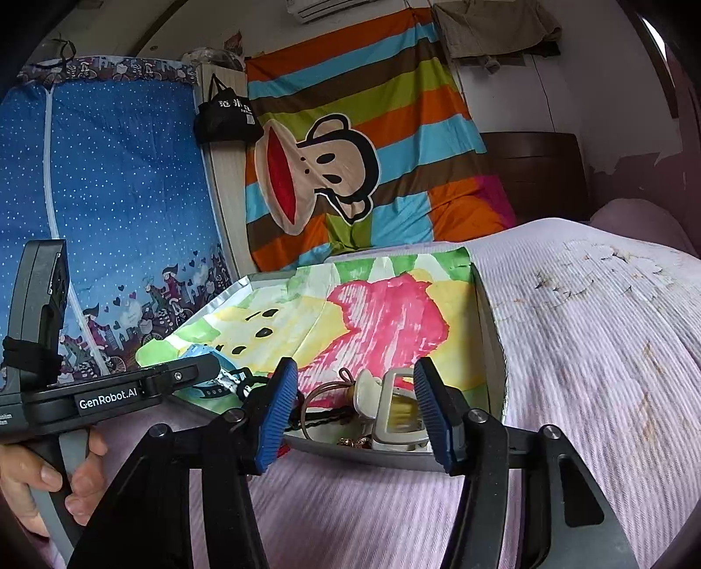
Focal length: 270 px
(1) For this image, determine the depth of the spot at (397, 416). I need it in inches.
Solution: 7
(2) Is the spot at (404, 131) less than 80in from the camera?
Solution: yes
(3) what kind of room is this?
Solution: A bedroom
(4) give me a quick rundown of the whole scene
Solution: A shallow painted box holding hair clips and other small accessories sits on a pale pink ribbed bedspread, with dark gripper jaws with blue tips in front of it. A hand holds another GenRobot.AI gripper at the left. Behind are a blue patterned curtain and a colorful striped cloth with a cartoon monkey face.
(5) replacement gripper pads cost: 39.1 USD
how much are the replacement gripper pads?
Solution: 39.1 USD
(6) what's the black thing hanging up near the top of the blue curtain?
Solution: A black bag
